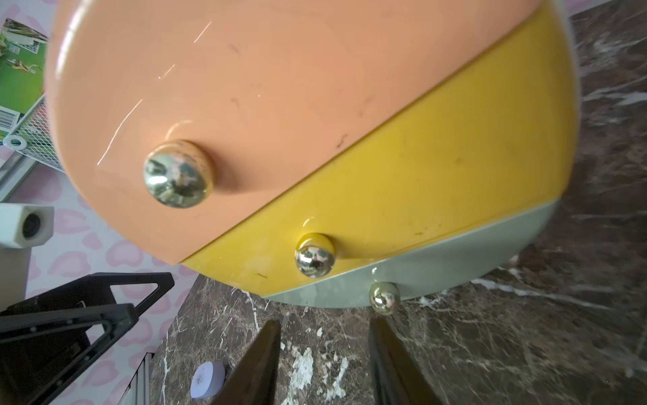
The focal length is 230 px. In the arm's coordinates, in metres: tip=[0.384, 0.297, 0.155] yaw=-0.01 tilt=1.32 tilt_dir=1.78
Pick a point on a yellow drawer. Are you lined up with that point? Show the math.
Yellow drawer: pixel (437, 182)
Where the gripper would land if lowered straight down: (444, 382)
Offset right in the image ~ 0.065 m, after correcting for the viewing angle (in raw pixels, the point is left of the landing spot)
Offset up in the image ~ 0.021 m
Image right, in the arm's axes = (cos(yaw), sin(yaw)) = (cos(-0.01), sin(-0.01)) = (1.000, -0.010)
Image up, in the arm's axes = (-sin(yaw), cos(yaw)) = (0.010, 1.000)
Move = offset right * image right + offset up * image up = 0.065 * (1.000, -0.010) + 0.021 * (0.010, 1.000) = (0.065, 0.020) m
Target = tip + move = (0.384, 0.297) + (0.065, 0.020) = (0.449, 0.317) m
Distance to move = sqrt(0.065**2 + 0.020**2) = 0.068 m
Lined up (within 0.02 m)? 0.068 >= 0.02, so no
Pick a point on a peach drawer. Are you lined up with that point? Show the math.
Peach drawer: pixel (245, 88)
Where the gripper would land if lowered straight down: (444, 382)
Offset right in the image ~ 0.039 m, after correcting for the viewing angle (in raw pixels, the point is left of the landing spot)
Offset up in the image ~ 0.028 m
Image right, in the arm's axes = (cos(yaw), sin(yaw)) = (cos(-0.01), sin(-0.01)) = (1.000, -0.010)
Image up, in the arm's axes = (-sin(yaw), cos(yaw)) = (0.010, 1.000)
Move = offset right * image right + offset up * image up = 0.039 * (1.000, -0.010) + 0.028 * (0.010, 1.000) = (0.039, 0.028) m
Target = tip + move = (0.384, 0.297) + (0.039, 0.028) = (0.423, 0.325) m
Distance to move = sqrt(0.039**2 + 0.028**2) = 0.048 m
Lined up (within 0.02 m)? 0.048 >= 0.02, so no
